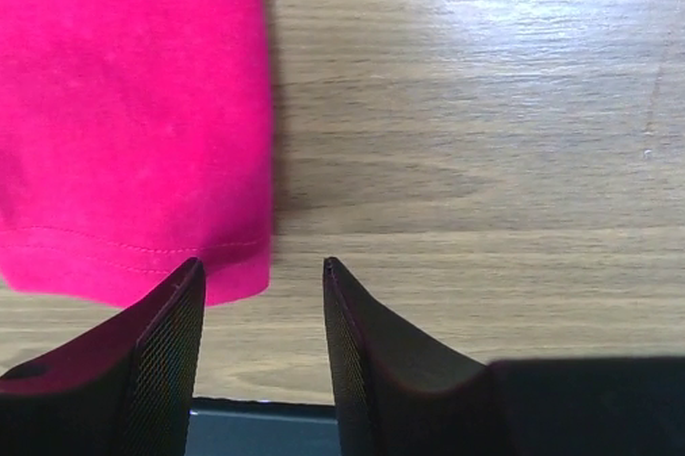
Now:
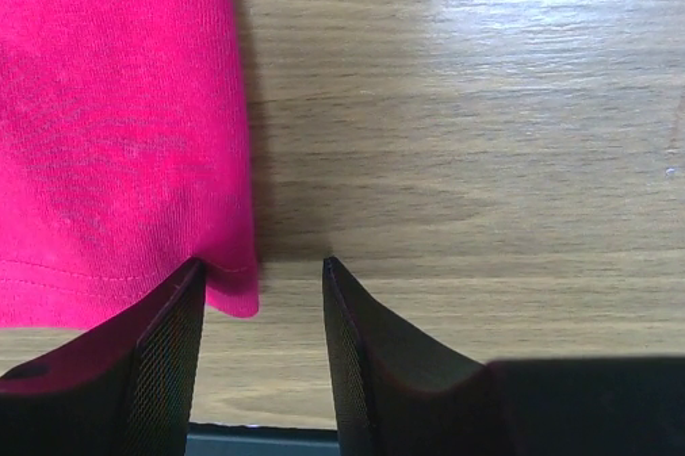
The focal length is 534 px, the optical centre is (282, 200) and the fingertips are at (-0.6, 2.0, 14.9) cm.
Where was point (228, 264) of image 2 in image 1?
[245, 240]
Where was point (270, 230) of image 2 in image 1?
[286, 205]
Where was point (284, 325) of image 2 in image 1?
[297, 298]
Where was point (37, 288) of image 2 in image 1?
[67, 255]
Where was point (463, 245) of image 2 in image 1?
[462, 221]
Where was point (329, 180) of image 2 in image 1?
[342, 158]
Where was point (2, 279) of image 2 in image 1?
[36, 245]
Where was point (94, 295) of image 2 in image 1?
[117, 263]
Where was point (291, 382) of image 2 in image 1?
[301, 356]
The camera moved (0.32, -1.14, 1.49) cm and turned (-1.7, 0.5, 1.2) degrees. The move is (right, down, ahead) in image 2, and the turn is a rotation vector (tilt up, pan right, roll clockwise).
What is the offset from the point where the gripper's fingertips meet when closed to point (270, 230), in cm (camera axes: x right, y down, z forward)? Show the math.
Same point in image 1: (286, 205)
Lens distortion: small
With the camera's turn undone = (286, 205) rotated by (1.7, -0.5, -1.2) degrees = (281, 189)
Shift in y = 189 - 230 = -41 px
Pixels from centre = 189 - 200 = -11 px
Depth = (focal length · move down - pixels from centre · move ahead) / shift = (534 · (-1.14) - (-11) · 1.49) / (-41) = (-608.76 - (-16.39)) / (-41) = -592.37 / (-41) = 14.4 cm
Right of the camera = (x - centre x) · depth / focal length = (270 - 282) · 14.4 / 534 = -0.3 cm
Down from the camera = (y - centre y) · depth / focal length = (230 - 200) · 14.4 / 534 = 0.8 cm
Offset = (right, down, depth) - fingertips = (-0.3, 0.8, 14.4) - (-0.6, 2.0, 14.9) = (0.3, -1.2, -0.5) cm
Between the fingers? maybe
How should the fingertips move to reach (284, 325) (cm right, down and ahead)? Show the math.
Same point in image 1: (297, 298)
Lens distortion: small
With the camera's turn undone = (297, 298) rotated by (1.7, -0.5, -1.2) degrees = (294, 281)
Shift in y = 281 - 325 = -44 px
Pixels from centre = 281 - 200 = 81 px
Depth = (focal length · move down - pixels from centre · move ahead) / shift = (534 · (-1.14) - 81 · 1.49) / (-44) = (-608.76 - 120.69) / (-44) = -729.45 / (-44) = 16.6 cm
Right of the camera = (x - centre x) · depth / focal length = (284 - 282) · 16.6 / 534 = 0.1 cm
Down from the camera = (y - centre y) · depth / focal length = (325 - 200) · 16.6 / 534 = 3.9 cm
Offset = (right, down, depth) - fingertips = (0.1, 3.9, 16.6) - (-0.6, 2.0, 14.9) = (0.7, 1.9, 1.7) cm
Between the fingers? no
